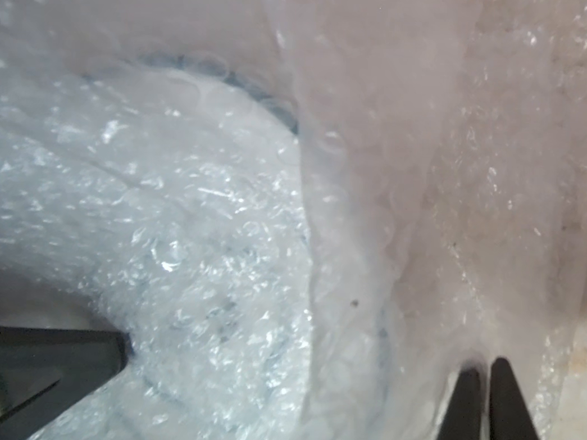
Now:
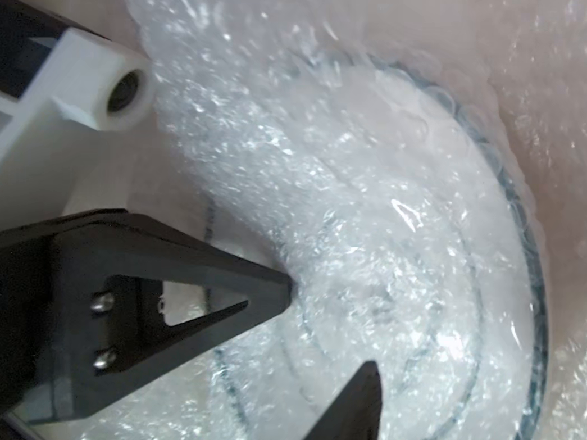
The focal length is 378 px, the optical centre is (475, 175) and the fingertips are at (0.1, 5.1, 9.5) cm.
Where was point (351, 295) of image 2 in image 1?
[185, 316]
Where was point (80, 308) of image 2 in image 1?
out of view
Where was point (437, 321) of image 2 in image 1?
[287, 308]
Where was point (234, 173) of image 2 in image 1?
out of view
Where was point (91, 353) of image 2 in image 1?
out of view
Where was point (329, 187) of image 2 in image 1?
[122, 199]
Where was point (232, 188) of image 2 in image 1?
[4, 240]
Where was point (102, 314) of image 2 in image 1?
out of view
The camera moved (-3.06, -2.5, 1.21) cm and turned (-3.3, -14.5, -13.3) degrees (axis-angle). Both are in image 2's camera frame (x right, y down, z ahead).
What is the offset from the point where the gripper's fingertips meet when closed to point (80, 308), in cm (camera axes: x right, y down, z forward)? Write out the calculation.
Same point in image 1: out of view, so can't triangulate
Depth by eye ~ 14.4 cm
Right of the camera ~ -15.1 cm
Down from the camera ~ 4.8 cm
Offset = (right, down, depth) - fingertips = (-15.1, 4.8, 14.4) - (0.1, 5.1, 9.5) = (-15.2, -0.3, 4.9) cm
Would closing now pinch that exact spot? no
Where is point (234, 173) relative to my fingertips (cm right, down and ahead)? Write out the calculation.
Same point in image 1: out of view, so can't triangulate
Depth by eye ~ 18.6 cm
Right of the camera = (x - centre x) * depth / focal length = (234 - 475) * 18.6 / 378 = -11.9 cm
Down from the camera = (y - centre y) * depth / focal length = (173 - 175) * 18.6 / 378 = -0.1 cm
Offset = (right, down, depth) - fingertips = (-11.9, -0.1, 18.6) - (0.1, 5.1, 9.5) = (-12.0, -5.2, 9.1) cm
Would closing now pinch that exact spot? no
